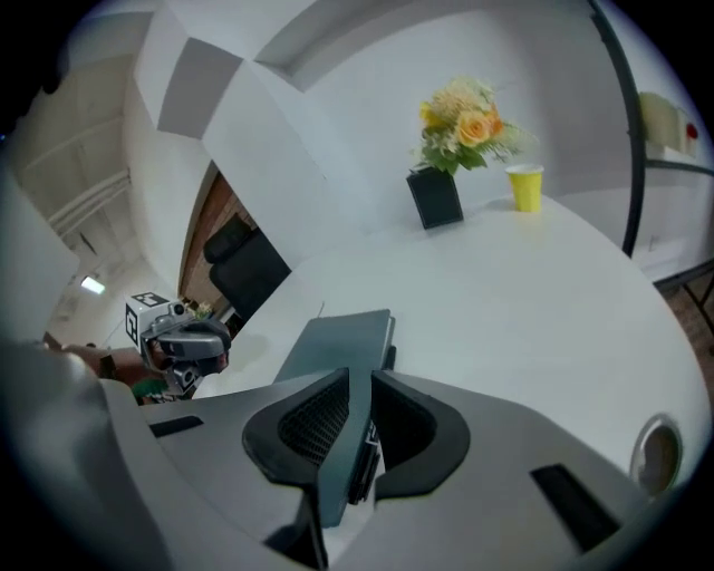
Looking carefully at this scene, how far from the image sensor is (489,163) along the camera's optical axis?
0.27m

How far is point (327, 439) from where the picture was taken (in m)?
0.08

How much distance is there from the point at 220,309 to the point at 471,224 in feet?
5.15

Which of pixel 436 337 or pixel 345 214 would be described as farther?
pixel 345 214

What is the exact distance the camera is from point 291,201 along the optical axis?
1.709ft

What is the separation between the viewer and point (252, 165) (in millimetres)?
459

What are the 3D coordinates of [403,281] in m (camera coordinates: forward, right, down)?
(0.256, 0.068, -0.007)

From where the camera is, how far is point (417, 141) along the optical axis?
1.018ft

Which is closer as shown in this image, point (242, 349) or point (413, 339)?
point (413, 339)

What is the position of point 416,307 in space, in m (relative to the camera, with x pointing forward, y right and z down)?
(0.204, 0.072, 0.026)

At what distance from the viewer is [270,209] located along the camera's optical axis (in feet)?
1.87

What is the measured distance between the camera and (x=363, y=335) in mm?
196

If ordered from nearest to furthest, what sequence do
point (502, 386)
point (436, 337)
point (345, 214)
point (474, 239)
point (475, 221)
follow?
1. point (502, 386)
2. point (436, 337)
3. point (474, 239)
4. point (475, 221)
5. point (345, 214)

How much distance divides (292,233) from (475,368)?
676 mm

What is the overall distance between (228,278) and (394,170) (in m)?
1.01

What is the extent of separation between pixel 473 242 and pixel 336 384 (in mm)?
282

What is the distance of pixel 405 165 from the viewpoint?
358 mm

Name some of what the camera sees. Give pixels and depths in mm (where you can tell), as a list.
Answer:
- black pot (435, 197): 296 mm
- yellow cup (526, 186)
